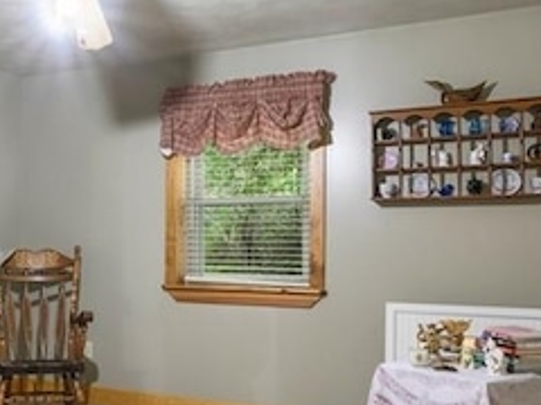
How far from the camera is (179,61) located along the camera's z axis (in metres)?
4.47

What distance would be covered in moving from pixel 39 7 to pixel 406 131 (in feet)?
6.98

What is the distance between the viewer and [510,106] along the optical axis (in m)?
3.82

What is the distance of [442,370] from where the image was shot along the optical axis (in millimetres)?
3287

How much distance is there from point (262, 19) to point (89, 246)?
6.49 feet

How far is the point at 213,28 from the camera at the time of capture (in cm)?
394

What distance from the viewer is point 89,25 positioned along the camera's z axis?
238 centimetres

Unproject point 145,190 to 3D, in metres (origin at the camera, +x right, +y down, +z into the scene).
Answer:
(-0.87, -0.08, 4.51)

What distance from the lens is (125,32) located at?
389cm

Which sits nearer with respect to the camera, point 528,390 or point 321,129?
point 528,390

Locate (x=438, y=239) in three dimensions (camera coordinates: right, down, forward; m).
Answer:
(0.88, 0.21, 4.01)

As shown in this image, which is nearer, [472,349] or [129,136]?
[472,349]

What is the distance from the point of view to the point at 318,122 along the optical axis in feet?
13.5

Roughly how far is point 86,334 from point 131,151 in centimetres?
130

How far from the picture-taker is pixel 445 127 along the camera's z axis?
3935 mm

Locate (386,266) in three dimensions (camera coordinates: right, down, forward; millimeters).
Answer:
(623, 374, 4076)

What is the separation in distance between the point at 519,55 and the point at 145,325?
8.90 feet

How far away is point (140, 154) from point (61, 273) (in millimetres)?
987

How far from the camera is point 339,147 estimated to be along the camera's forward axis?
13.7 feet

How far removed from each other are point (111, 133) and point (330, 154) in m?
1.52

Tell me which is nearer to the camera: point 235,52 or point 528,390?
point 528,390
